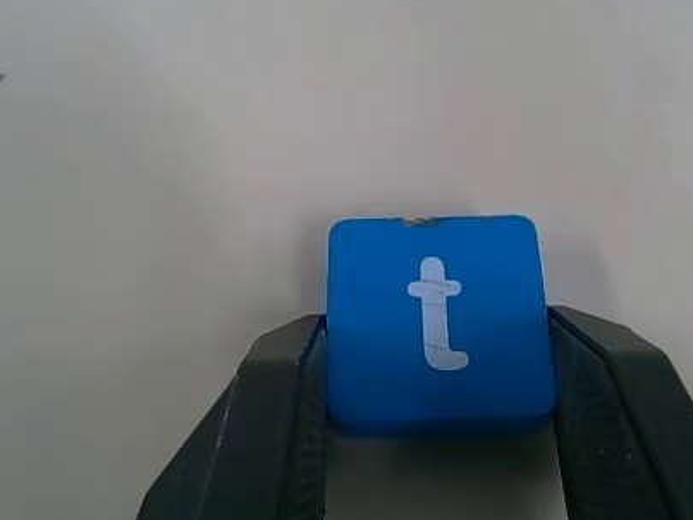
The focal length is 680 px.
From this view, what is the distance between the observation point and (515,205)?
0.379 feet

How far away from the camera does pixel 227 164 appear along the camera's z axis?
0.398 ft

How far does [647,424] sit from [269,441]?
0.037m

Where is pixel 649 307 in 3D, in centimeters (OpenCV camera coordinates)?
(4.9, 0.8, 10.7)

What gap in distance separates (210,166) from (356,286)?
0.040 meters

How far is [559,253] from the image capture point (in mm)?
112

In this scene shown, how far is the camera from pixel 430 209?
0.116 meters

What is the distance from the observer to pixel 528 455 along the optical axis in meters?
0.101

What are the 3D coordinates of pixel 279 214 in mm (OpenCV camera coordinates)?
(-11, -8, 117)

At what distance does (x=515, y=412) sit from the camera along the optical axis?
0.287 ft

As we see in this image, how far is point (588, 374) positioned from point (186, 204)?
0.238ft

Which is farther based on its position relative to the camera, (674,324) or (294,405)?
(674,324)

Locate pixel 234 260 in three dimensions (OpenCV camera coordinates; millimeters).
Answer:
(-18, 0, 114)

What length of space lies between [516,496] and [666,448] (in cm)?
4.1

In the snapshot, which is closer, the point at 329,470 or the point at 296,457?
the point at 296,457

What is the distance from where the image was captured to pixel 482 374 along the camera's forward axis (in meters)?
0.090

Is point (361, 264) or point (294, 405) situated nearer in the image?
point (294, 405)

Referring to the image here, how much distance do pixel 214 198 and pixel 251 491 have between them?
6.6cm

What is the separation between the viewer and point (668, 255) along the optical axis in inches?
4.33

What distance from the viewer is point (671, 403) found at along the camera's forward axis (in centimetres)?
6.6
